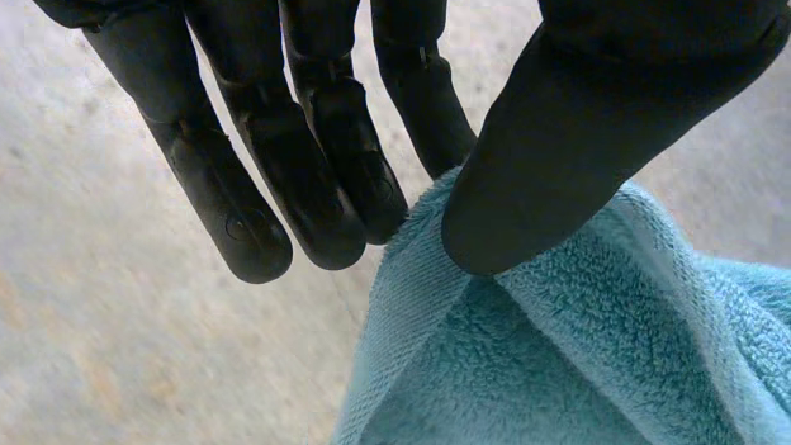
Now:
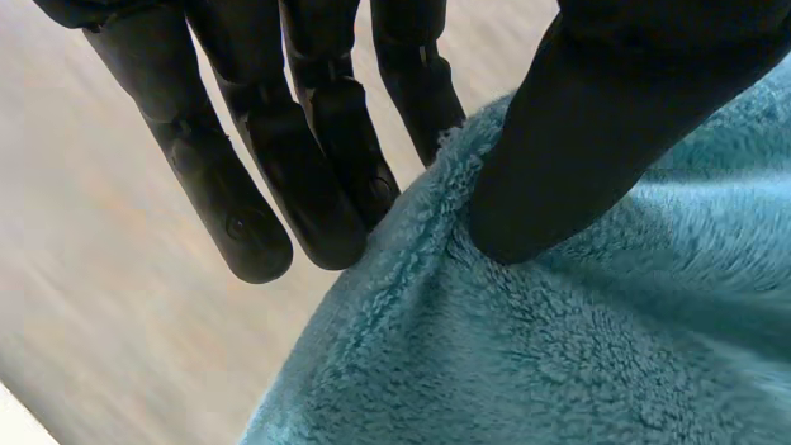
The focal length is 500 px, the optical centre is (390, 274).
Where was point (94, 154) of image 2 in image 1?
[8, 249]
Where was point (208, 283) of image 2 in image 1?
[85, 407]
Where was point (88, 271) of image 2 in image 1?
out of view
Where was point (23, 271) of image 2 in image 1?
out of view
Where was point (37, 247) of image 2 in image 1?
out of view
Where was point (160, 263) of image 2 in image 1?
[38, 375]
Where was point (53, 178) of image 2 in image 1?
out of view
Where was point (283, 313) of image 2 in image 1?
out of view
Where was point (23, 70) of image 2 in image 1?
out of view
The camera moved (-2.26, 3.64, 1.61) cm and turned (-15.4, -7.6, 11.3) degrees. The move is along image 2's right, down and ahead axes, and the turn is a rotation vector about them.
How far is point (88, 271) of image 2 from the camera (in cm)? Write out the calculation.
In image 1: out of view, so can't triangulate
Depth: about 57.6 cm
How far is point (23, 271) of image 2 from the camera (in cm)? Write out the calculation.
In image 1: out of view, so can't triangulate
Depth: about 56.7 cm
